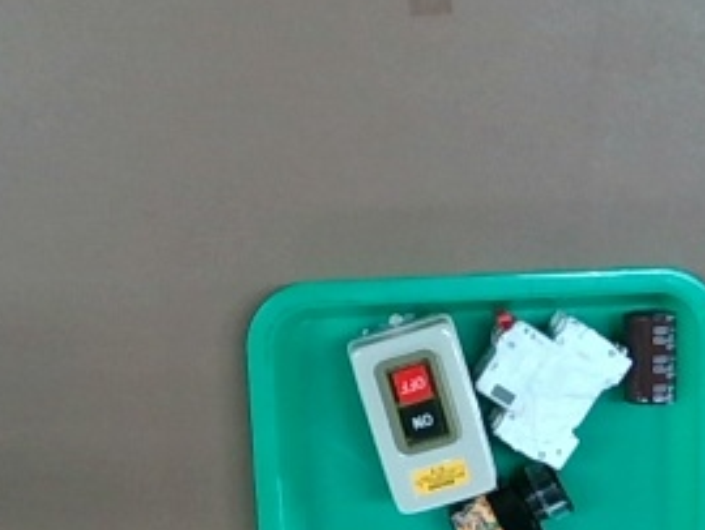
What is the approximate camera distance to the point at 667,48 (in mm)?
561

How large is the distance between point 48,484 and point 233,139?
9.01 inches

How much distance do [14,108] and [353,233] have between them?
19.9 cm

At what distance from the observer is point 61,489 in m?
0.59

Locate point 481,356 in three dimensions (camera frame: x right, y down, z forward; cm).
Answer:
(7.3, 5.2, 56.6)

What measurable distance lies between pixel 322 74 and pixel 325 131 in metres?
0.03

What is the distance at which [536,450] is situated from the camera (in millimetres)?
550

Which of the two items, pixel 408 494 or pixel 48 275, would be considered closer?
pixel 408 494

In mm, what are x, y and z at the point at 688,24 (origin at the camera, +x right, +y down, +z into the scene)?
(184, -131, 560)

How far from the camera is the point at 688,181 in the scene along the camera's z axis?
0.57 metres

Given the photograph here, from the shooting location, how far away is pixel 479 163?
1.863 ft

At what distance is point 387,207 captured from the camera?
0.57 m

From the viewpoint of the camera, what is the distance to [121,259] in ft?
1.89

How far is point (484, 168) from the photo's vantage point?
0.57 m

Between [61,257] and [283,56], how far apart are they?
6.60 inches

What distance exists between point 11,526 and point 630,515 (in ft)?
1.20

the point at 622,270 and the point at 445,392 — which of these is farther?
the point at 622,270

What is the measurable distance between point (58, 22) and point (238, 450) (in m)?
0.26

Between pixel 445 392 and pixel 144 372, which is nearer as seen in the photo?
pixel 445 392

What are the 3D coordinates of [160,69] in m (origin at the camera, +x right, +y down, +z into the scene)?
(-0.105, -0.106, 0.563)

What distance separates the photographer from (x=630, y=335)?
0.56m
